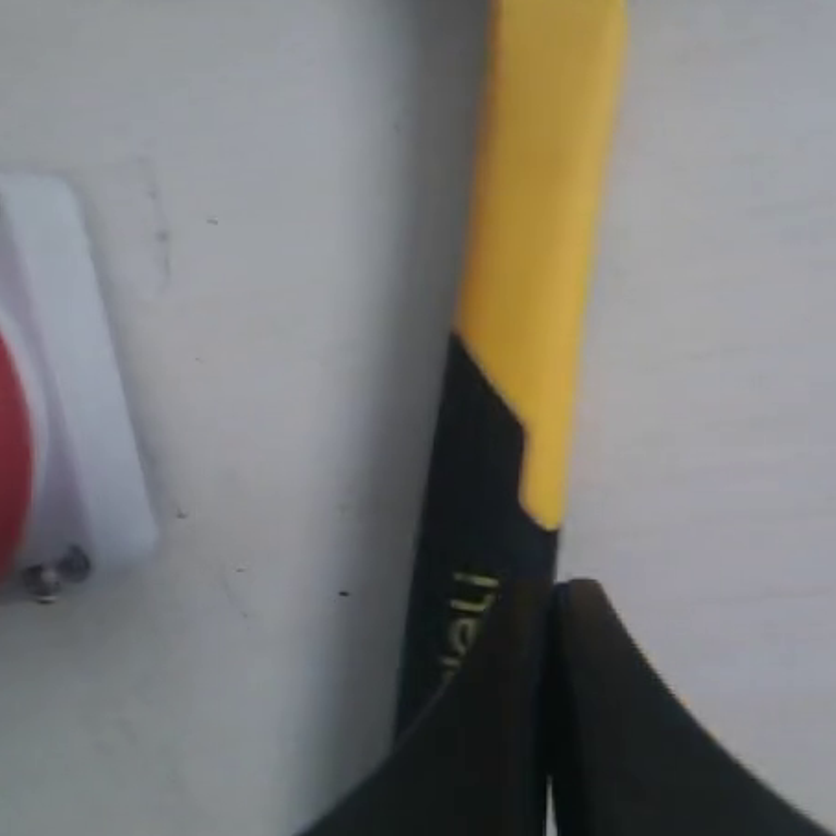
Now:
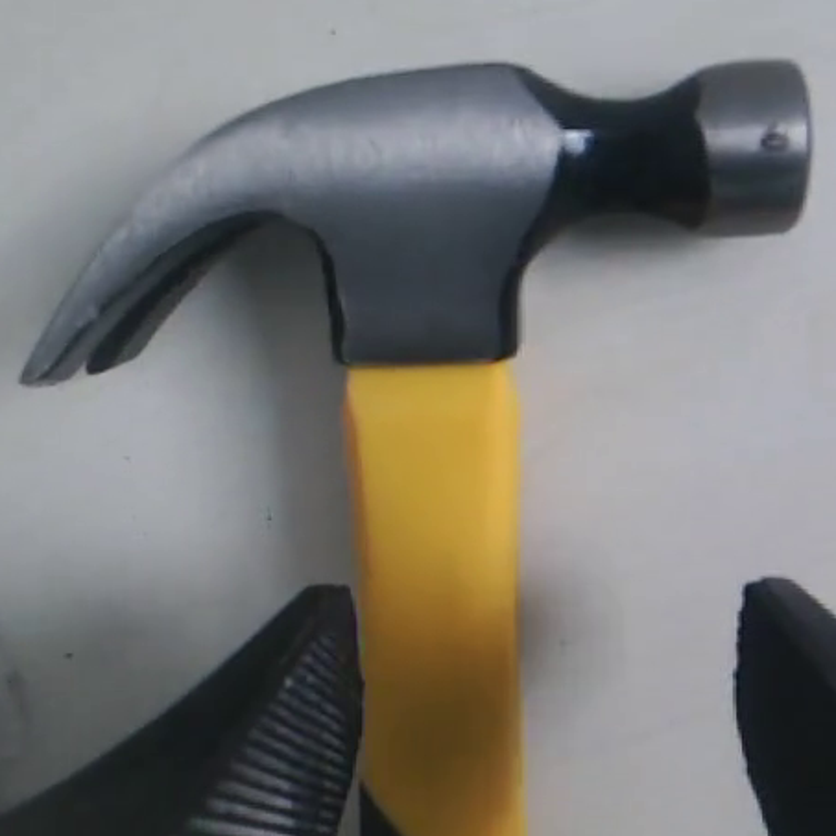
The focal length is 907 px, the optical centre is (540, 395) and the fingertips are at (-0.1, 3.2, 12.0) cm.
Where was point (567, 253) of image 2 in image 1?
out of view
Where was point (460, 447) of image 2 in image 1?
[579, 48]
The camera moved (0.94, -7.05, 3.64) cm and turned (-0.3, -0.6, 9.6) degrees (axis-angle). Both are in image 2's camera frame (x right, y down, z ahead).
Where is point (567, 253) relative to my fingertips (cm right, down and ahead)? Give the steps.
Same point in image 1: out of view, so can't triangulate
Depth by eye: about 14.6 cm
Right of the camera = (x - centre x) * depth / focal length = (567 - 540) * 14.6 / 907 = 0.4 cm
Down from the camera = (y - centre y) * depth / focal length = (253 - 395) * 14.6 / 907 = -2.3 cm
Offset = (right, down, depth) - fingertips = (0.4, -2.3, 14.6) - (-0.1, 3.2, 12.0) = (0.5, -5.5, 2.6) cm
Between the fingers? no
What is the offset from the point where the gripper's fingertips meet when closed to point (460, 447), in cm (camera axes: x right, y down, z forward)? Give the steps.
Same point in image 1: (579, 48)
Lens distortion: small
With the camera's turn undone = (579, 48) rotated by (0.3, 0.6, -9.6) degrees = (530, 40)
Disparity in y = 40 - 447 = -407 px
Pixels from centre = 40 - 395 = -355 px
Depth = (focal length * move down - pixels from centre * move ahead) / disparity = (907 * (-7.05) - (-355) * 3.64) / (-407) = (-6394.35 - (-1292.2)) / (-407) = -5102.15 / (-407) = 12.5 cm
Right of the camera = (x - centre x) * depth / focal length = (460 - 540) * 12.5 / 907 = -1.1 cm
Down from the camera = (y - centre y) * depth / focal length = (447 - 395) * 12.5 / 907 = 0.7 cm
Offset = (right, down, depth) - fingertips = (-1.1, 0.7, 12.5) - (-0.1, 3.2, 12.0) = (-1.0, -2.5, 0.5) cm
Between the fingers? no
